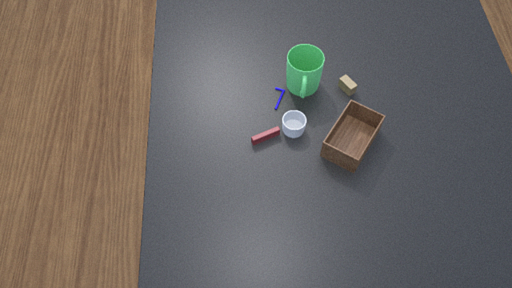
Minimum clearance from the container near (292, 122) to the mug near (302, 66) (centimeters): 3.8
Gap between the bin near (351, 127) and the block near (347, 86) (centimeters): 5.1
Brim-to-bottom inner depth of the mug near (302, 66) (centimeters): 8.8
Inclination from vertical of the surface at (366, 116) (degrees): 0
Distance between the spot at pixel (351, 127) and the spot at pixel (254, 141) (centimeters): 22.1
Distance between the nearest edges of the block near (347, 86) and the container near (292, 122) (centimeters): 13.6
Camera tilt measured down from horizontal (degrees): 58
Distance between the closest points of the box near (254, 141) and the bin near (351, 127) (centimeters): 10.0
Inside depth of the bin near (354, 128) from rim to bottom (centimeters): 5.2
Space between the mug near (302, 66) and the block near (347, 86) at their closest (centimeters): 4.4
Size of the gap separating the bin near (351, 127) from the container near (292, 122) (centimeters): 5.7
